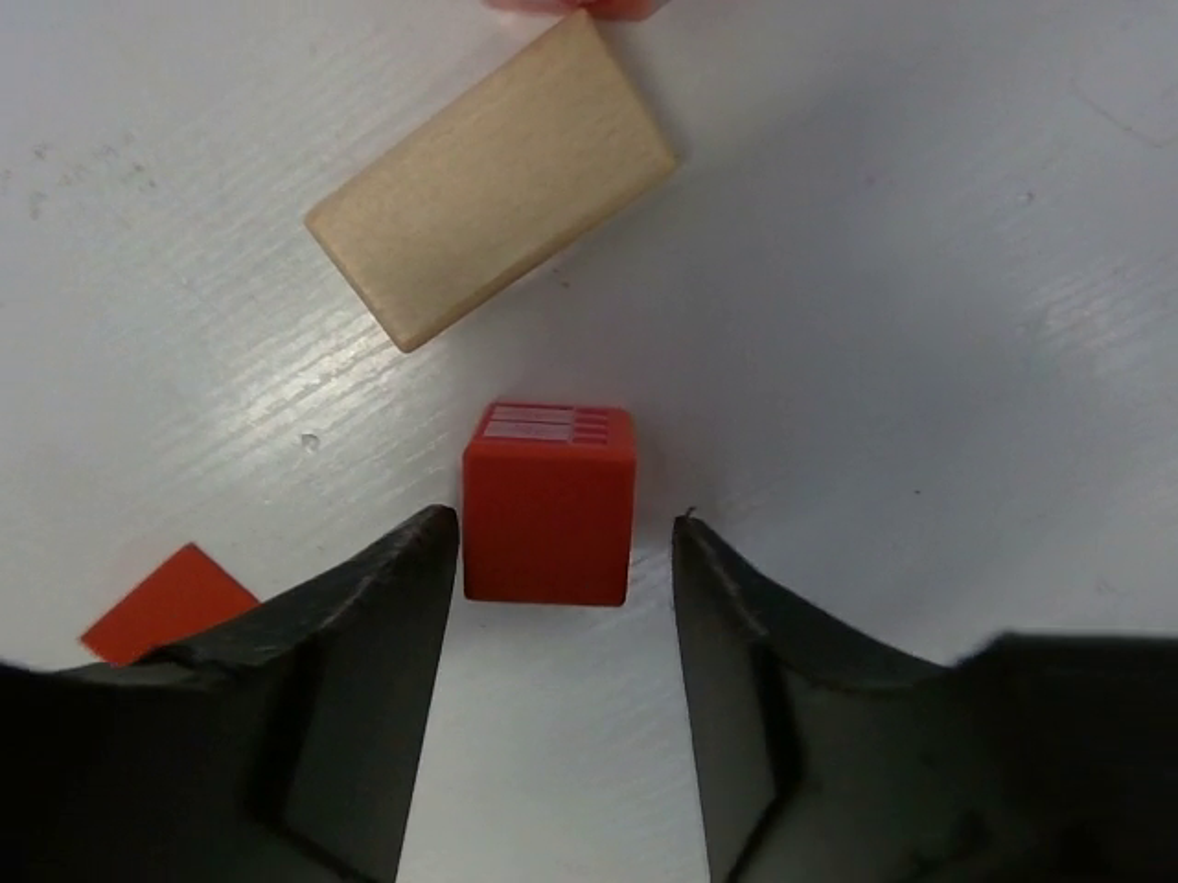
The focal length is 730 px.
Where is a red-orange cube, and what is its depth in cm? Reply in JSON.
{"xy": [549, 470], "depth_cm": 12.2}
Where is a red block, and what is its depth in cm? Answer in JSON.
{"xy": [190, 596], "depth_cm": 15.7}
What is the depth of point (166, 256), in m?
0.139
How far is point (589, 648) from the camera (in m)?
0.167
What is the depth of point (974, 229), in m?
0.136
